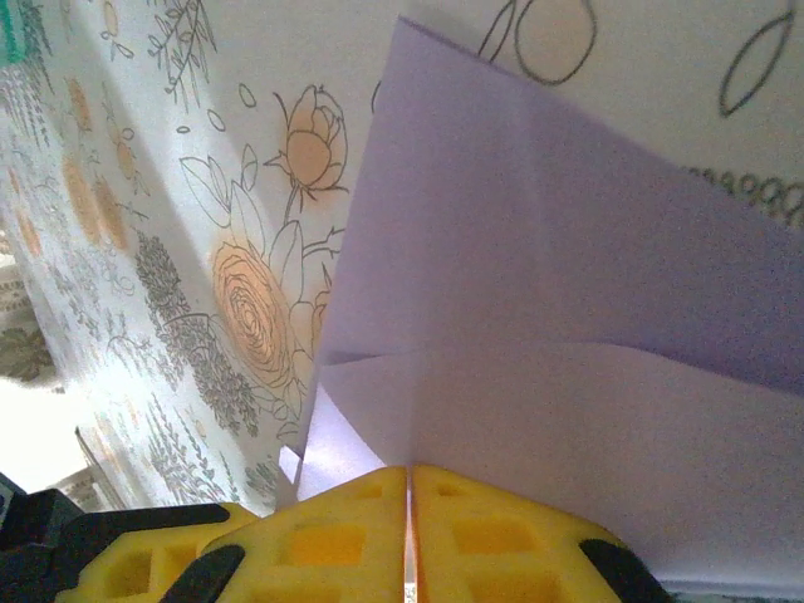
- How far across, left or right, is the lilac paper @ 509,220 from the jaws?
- 12mm to the right
